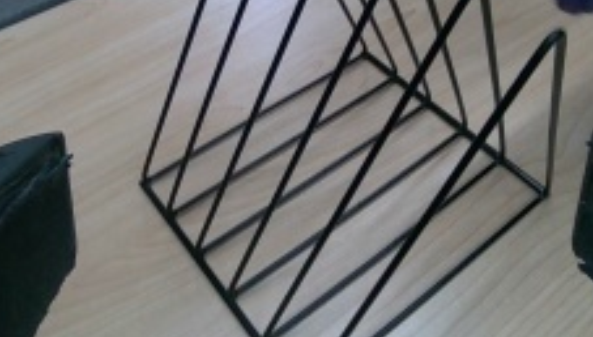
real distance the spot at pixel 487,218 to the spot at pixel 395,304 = 8 cm
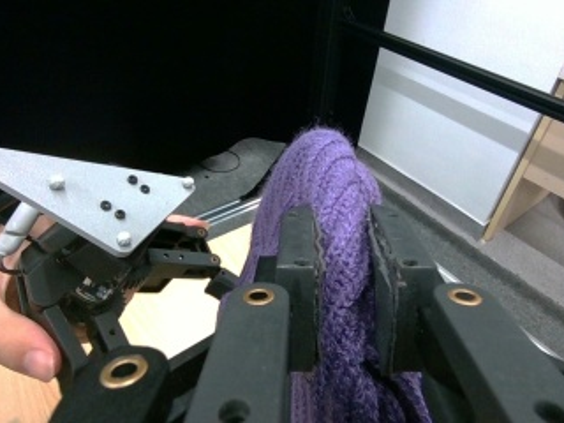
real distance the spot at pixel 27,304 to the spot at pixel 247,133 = 171 cm
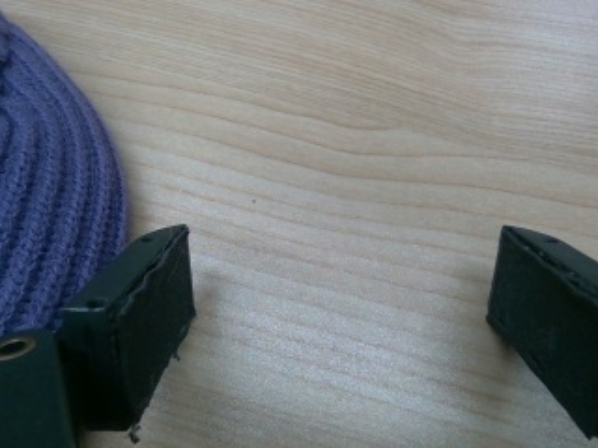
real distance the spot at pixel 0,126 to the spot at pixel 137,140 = 4 cm
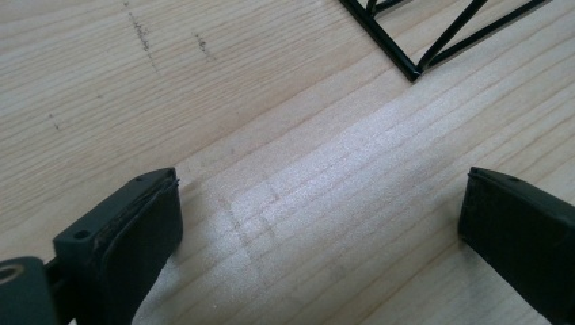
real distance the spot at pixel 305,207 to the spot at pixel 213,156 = 4 cm
